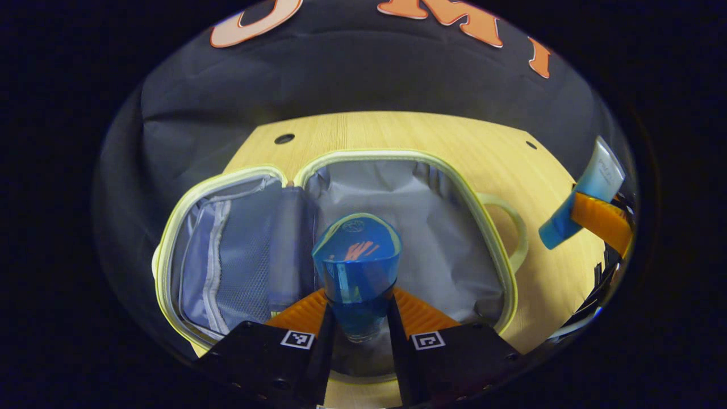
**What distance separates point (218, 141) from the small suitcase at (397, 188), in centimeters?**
My estimate is 63.5 centimeters.

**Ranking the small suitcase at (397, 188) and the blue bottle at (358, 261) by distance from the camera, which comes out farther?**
The small suitcase, it's more distant.

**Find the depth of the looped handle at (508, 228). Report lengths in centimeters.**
Looks like 24.5 centimeters.

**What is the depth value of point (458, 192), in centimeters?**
It's about 22.8 centimeters away.

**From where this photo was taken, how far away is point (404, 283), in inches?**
7.7 inches from the camera.

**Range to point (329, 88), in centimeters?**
It's 39.0 centimeters away.

